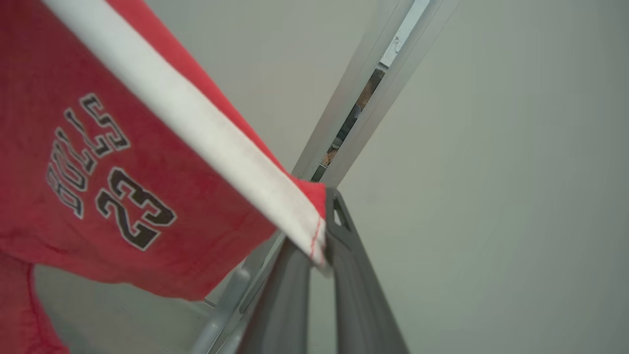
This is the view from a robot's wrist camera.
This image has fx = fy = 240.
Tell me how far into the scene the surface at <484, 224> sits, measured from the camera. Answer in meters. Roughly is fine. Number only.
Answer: 0.40
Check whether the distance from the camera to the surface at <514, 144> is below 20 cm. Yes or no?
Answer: no
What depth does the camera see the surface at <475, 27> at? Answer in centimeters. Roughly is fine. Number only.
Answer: 30
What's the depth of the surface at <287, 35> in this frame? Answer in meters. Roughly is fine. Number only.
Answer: 0.35
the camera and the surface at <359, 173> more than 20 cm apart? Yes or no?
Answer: yes
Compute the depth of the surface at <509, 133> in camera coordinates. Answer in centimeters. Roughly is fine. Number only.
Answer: 34
